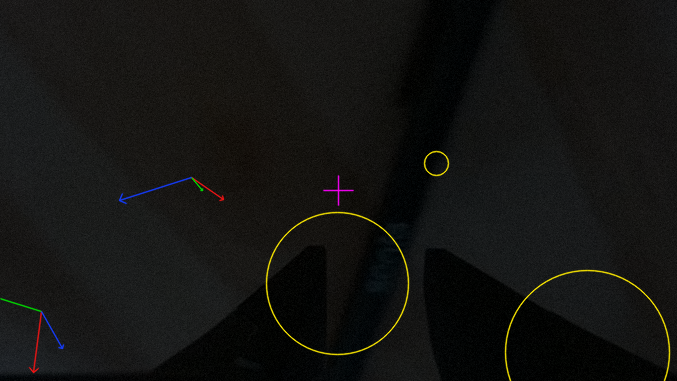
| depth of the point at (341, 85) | 104 mm |
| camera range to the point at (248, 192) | 111 mm |
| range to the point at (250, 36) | 98 mm |
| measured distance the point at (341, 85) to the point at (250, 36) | 21 mm |
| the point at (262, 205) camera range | 113 mm |
